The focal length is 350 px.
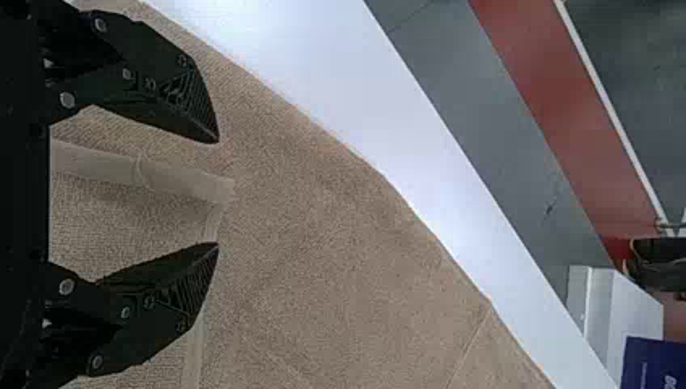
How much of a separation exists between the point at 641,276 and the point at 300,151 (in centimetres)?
292.4

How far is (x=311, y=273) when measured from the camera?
266mm

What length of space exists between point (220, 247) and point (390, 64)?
8.76 inches

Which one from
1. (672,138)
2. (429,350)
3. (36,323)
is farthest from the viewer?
(672,138)

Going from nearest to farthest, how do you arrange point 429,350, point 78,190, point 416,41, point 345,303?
point 78,190 < point 345,303 < point 429,350 < point 416,41

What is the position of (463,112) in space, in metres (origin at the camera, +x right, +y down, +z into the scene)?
(0.555, -0.370, 1.614)

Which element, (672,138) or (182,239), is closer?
(182,239)

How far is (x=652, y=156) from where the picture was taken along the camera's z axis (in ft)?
8.976

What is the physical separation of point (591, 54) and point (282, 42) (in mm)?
2915

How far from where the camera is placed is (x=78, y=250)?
19.6 cm

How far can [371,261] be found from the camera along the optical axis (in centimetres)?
29.3

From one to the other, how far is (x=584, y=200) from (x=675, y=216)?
1.430 m

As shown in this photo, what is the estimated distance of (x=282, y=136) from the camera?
0.266 meters

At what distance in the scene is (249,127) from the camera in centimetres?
25.4

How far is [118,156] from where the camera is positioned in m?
0.211

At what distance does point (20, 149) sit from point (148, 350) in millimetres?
84

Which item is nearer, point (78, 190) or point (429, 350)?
point (78, 190)

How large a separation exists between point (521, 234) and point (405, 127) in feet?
5.364

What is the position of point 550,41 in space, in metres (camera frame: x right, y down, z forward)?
(1.286, -0.938, 2.148)

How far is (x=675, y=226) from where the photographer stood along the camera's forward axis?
2650 millimetres

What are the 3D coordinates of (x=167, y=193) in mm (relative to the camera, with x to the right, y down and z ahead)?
(-112, 0, 222)

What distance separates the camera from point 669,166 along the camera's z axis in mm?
2878

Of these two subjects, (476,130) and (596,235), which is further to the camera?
(596,235)
